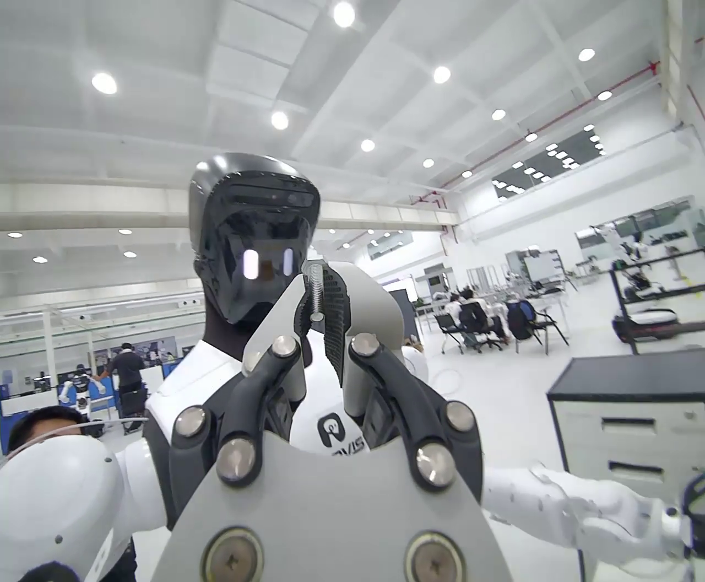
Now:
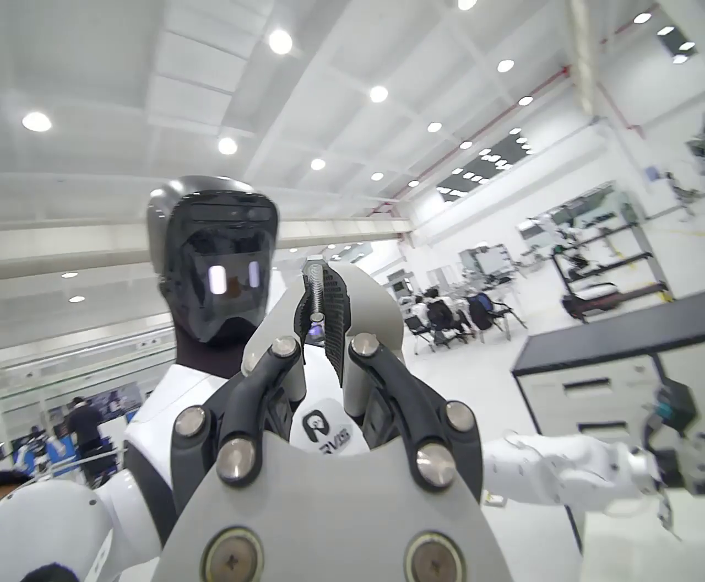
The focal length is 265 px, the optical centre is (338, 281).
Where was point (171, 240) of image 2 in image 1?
[209, 218]
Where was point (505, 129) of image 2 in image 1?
[577, 124]
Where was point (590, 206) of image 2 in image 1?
[661, 221]
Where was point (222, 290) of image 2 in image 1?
[254, 275]
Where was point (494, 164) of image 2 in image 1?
[561, 161]
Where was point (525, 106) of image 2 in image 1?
[602, 102]
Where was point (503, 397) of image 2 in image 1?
[529, 412]
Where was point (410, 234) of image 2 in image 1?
[455, 228]
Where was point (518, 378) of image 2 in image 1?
[553, 402]
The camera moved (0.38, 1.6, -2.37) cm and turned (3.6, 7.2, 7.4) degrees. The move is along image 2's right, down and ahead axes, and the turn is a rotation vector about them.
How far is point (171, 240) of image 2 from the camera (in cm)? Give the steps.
Match in image 1: (209, 218)
Lens distortion: small
Without the rotation = (209, 218) rotated by (-3.6, -7.2, -7.4) degrees = (160, 252)
Shift in y = 252 − 240 = 12 px
Pixels from centre = 252 − 281 = -29 px
Depth = (focal length × move down − pixels from centre × move ahead) / shift = (265 × 1.6 − (-29) × (-2.37)) / 12 = (424 − 68.73) / 12 = 355.27 / 12 = 29.6 cm
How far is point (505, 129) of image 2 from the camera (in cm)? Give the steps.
Match in image 1: (577, 124)
Lens distortion: too large to triangulate
Estimated depth ≈ 544.8 cm
